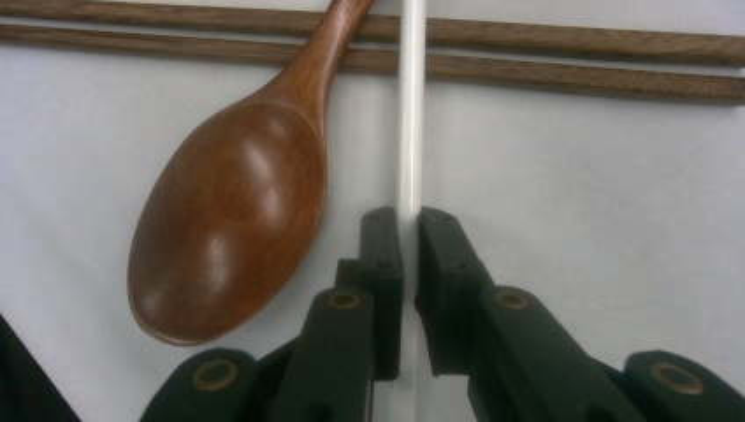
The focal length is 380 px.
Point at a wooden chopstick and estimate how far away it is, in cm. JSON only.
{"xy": [591, 43], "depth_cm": 10.3}
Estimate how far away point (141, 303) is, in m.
0.092
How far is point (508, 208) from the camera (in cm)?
11.0
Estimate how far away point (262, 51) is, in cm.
10.4
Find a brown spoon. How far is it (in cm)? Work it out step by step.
Pixel: (231, 215)
Endpoints: (196, 128), (323, 204)
Size in the image = √((323 - 196)² + (204 - 128)²) = 148 px
Physical size ≈ 3.7 cm
Distance = focal length · physical size / size in the image = 380 · 3.7 / 148 = 9.5 cm
